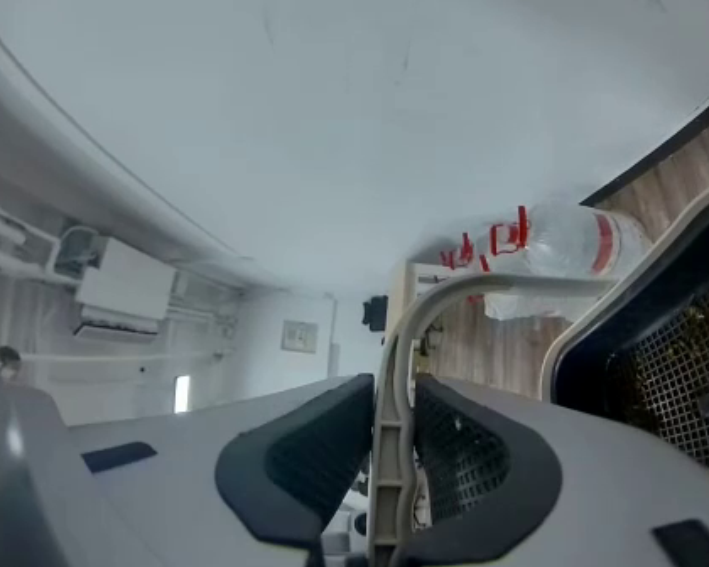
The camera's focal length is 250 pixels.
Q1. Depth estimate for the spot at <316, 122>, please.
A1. 631mm

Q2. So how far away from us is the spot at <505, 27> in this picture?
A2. 278mm

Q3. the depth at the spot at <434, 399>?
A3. 91mm

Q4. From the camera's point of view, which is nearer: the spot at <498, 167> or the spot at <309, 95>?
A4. the spot at <309, 95>

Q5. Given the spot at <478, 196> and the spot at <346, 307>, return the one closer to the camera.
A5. the spot at <478, 196>

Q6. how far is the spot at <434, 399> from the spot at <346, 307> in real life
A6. 3086mm

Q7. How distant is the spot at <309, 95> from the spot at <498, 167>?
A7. 602mm

